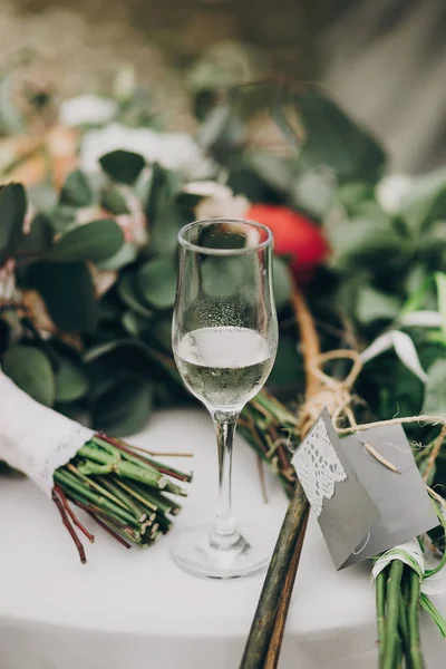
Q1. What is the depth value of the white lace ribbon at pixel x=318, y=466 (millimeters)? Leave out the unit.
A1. 615

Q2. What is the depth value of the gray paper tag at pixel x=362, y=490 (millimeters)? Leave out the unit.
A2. 592

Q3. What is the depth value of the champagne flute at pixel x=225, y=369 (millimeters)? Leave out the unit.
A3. 590

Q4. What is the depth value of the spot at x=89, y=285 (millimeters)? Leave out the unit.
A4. 752

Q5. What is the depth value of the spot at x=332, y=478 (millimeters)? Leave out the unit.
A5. 608

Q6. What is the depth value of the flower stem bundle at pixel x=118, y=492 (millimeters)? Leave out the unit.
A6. 644

